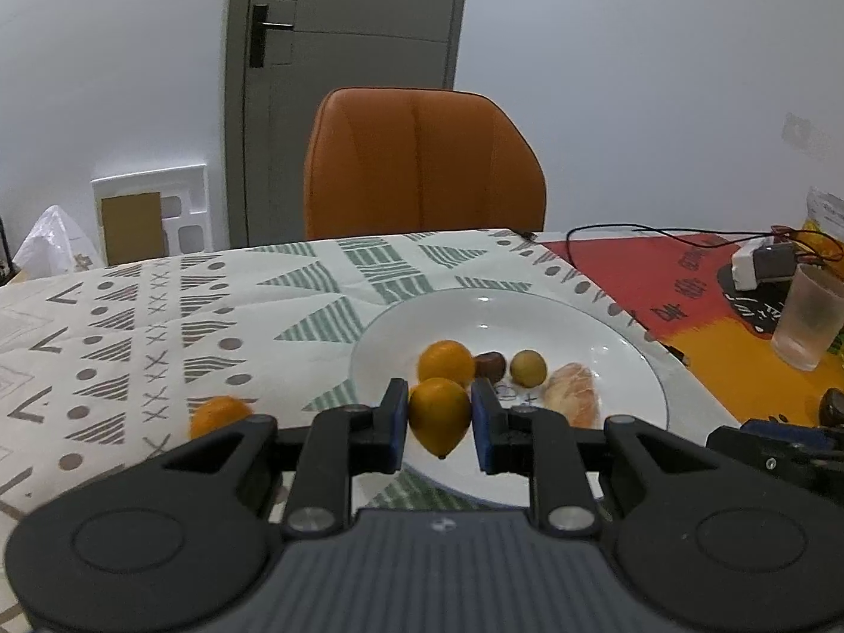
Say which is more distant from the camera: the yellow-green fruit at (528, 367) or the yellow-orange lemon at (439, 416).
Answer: The yellow-green fruit.
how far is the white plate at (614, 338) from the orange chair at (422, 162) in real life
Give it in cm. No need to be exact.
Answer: 56 centimeters.
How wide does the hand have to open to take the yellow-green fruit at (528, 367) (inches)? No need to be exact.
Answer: 1 inch.
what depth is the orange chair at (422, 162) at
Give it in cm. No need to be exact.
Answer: 79 centimeters.
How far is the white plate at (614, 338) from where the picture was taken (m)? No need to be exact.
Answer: 0.32 meters.
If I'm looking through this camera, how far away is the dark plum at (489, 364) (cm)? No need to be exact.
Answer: 30 centimeters.
